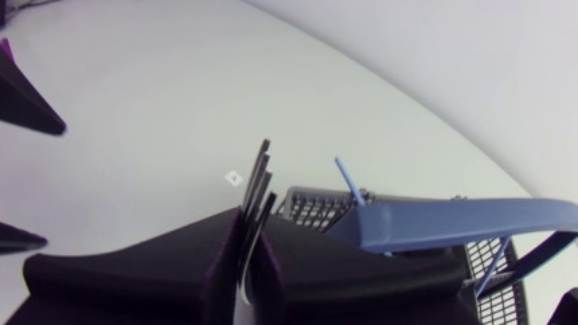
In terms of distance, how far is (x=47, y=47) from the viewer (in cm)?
43.0

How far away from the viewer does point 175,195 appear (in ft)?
1.044

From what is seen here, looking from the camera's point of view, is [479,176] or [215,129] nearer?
[215,129]

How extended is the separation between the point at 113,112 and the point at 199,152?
144 millimetres

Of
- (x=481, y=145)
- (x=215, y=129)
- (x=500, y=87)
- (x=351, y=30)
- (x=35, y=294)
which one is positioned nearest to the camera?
(x=35, y=294)

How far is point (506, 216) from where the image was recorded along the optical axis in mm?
106

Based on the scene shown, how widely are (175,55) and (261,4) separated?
300 millimetres

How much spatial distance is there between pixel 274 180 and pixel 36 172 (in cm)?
30.0

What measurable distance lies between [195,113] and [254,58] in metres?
0.178

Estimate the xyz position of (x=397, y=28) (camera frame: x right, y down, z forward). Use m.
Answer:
(0.208, -0.241, 0.505)

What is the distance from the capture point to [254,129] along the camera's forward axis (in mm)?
407

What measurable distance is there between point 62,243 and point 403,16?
61.3 cm

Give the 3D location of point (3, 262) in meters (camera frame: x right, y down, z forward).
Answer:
(-0.294, 0.119, 0.204)

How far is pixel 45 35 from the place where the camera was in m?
0.453

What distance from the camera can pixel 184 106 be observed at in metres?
0.407

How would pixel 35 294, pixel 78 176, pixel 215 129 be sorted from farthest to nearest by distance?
pixel 215 129 > pixel 78 176 > pixel 35 294

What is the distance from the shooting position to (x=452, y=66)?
0.476 meters

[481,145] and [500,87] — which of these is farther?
[481,145]

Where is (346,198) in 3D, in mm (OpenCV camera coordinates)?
(42, 26, 222)

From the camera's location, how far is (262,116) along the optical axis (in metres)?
0.427

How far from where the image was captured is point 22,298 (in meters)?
0.193

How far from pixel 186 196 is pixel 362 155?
0.241 metres
